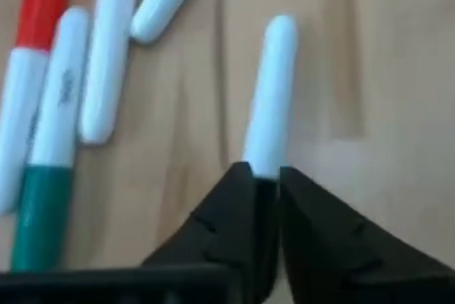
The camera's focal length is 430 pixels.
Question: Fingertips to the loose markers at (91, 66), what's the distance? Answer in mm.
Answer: Close to 62 mm.

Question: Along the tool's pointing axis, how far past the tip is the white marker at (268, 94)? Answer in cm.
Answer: The white marker at (268, 94) is 1.6 cm ahead.

